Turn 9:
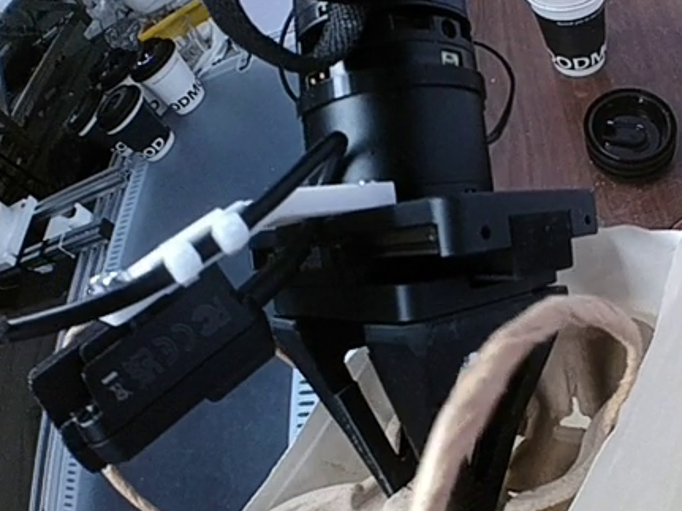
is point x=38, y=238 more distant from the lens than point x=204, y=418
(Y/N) Y
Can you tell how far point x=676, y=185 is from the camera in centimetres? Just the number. 43
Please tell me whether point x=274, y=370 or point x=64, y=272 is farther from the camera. point x=64, y=272
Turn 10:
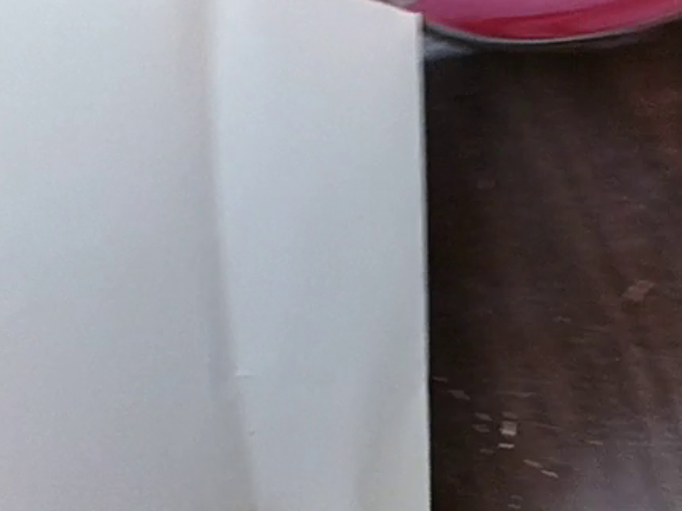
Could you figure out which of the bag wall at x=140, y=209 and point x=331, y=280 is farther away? point x=331, y=280
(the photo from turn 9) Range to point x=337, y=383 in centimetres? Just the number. 17
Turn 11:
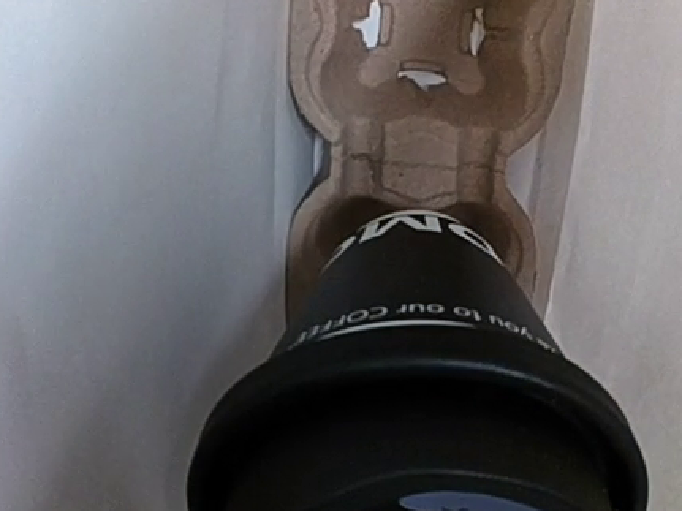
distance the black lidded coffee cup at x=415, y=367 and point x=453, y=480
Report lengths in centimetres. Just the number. 2
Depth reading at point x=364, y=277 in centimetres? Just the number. 12
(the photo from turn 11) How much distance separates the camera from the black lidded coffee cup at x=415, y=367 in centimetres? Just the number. 8
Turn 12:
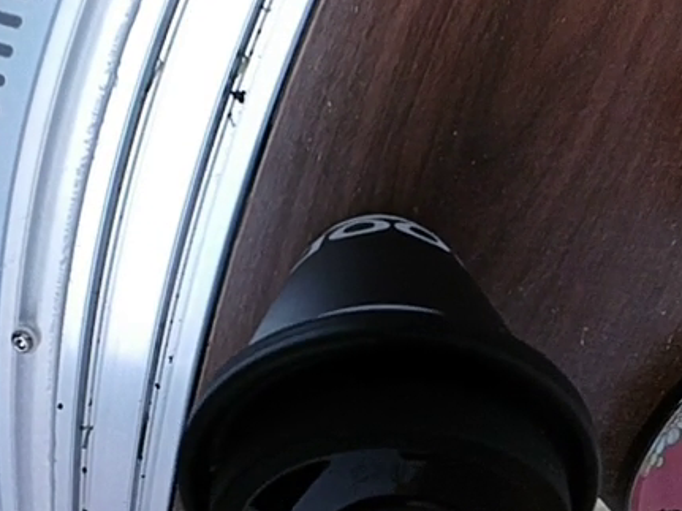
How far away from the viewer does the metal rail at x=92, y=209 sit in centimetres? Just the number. 18
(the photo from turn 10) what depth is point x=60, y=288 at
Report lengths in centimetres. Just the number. 7
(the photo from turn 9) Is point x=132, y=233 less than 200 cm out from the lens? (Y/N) Y
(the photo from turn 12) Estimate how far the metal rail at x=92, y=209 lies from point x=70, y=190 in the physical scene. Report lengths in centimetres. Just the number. 1
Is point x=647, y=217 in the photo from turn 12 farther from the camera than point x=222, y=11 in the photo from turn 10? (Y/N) Y
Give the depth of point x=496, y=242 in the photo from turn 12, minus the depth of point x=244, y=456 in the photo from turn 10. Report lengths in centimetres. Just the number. 12
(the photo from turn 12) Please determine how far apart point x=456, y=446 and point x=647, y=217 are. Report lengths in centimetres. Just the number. 19
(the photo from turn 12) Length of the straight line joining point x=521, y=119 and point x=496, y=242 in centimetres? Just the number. 5
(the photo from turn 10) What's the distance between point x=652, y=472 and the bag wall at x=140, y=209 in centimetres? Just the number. 13
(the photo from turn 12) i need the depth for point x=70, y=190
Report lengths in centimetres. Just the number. 18
